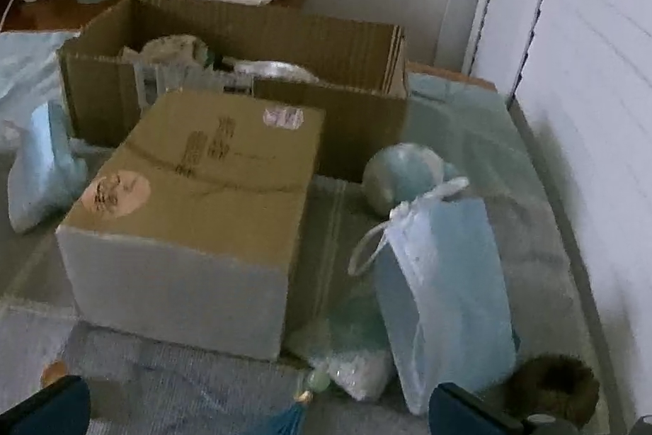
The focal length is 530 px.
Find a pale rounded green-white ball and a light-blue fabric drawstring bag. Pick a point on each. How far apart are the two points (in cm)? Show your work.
Pale rounded green-white ball: pixel (397, 177), depth ≈ 27.7 cm
Light-blue fabric drawstring bag: pixel (450, 294), depth ≈ 19.5 cm
Offset across the image ≈ 5.8 cm
Depth offset = 27.7 - 19.5 = 8.2 cm
Straight-line distance = √(offset across the image² + depth offset²) = √(5.8² + 8.2²) = 10.0 cm
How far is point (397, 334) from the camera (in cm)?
21.0
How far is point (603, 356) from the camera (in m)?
0.250
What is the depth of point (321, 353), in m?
0.220
